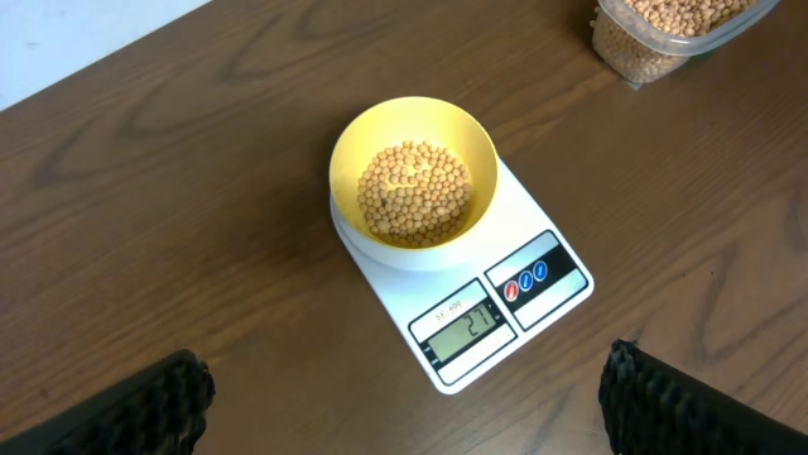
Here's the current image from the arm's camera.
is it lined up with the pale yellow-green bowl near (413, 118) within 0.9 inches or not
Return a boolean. true
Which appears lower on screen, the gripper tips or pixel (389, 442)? pixel (389, 442)
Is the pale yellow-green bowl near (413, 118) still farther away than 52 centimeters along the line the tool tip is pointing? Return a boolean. false
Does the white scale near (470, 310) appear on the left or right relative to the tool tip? right
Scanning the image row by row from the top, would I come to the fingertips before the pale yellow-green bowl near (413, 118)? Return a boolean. false
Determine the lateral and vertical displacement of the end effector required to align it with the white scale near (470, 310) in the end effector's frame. 0.049 meters to the right, then 0.126 meters down
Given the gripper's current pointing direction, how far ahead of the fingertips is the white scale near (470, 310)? around 0.188 meters
